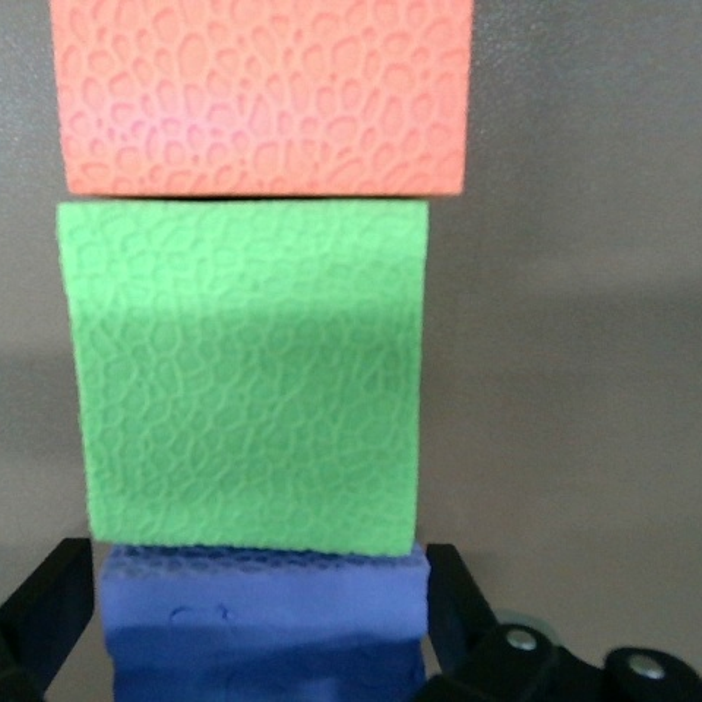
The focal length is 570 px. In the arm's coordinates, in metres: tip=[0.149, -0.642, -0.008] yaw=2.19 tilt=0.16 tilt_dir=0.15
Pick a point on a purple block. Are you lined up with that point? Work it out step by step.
Purple block: at (261, 622)
Spot straight below the gripper: (260, 567)
Offset right in the picture ≈ 0.008 m
Offset up in the picture ≈ 0.025 m, after correcting for the viewing angle (in raw pixels, the point is below the landing spot)
Picture right, in the arm's axes = (cos(yaw), sin(yaw)) = (cos(2.19), sin(2.19)) = (-0.580, 0.814)
Picture up, in the arm's axes = (-sin(yaw), cos(yaw)) = (-0.814, -0.580)
Move = offset right × picture right + offset up × picture up = 0.008 × (-0.580, 0.814) + 0.025 × (-0.814, -0.580) = (-0.025, -0.008) m
New position = tip + move = (0.149, -0.642) + (-0.025, -0.008) = (0.124, -0.650) m
Length of the move = √((-0.025)² + (-0.008)²) = 0.026 m
Lined up (within 0.02 m)? 0.026 ≥ 0.02, so no
